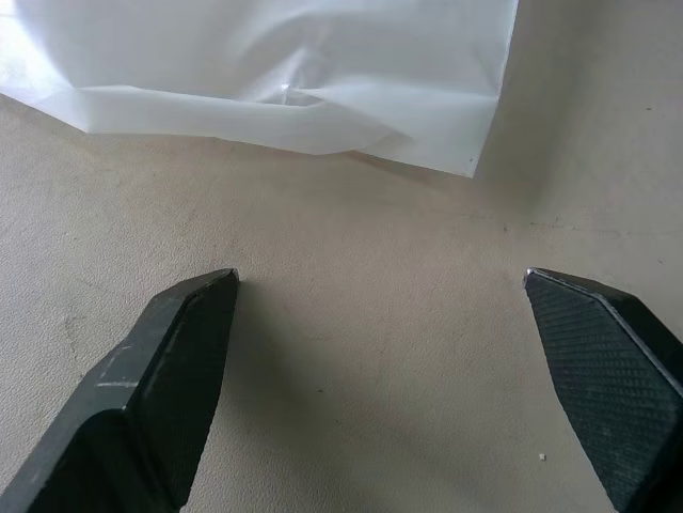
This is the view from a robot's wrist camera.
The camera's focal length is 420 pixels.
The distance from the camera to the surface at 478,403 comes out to 97 millimetres.
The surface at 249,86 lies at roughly 105 millimetres from the camera.
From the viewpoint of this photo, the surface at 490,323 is 104 millimetres away.
